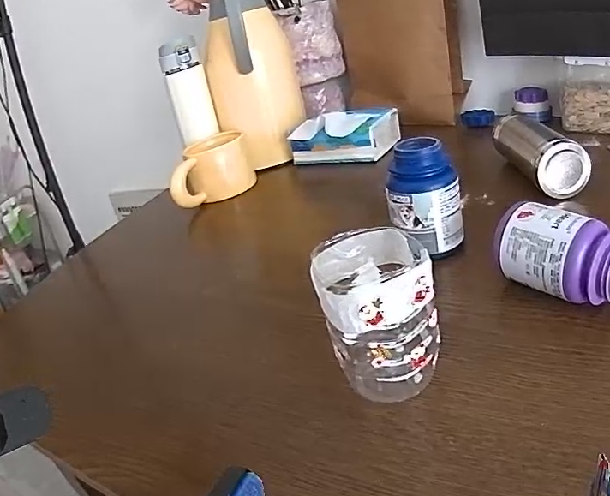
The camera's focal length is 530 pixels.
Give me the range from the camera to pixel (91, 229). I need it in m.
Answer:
Around 1.767 meters
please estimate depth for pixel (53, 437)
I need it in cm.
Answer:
Around 37.4 centimeters
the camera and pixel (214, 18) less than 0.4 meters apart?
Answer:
No
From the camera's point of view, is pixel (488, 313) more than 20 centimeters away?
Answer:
Yes
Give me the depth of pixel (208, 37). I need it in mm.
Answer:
Around 755 millimeters
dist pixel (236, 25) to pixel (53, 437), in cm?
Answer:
Around 54.9 centimeters
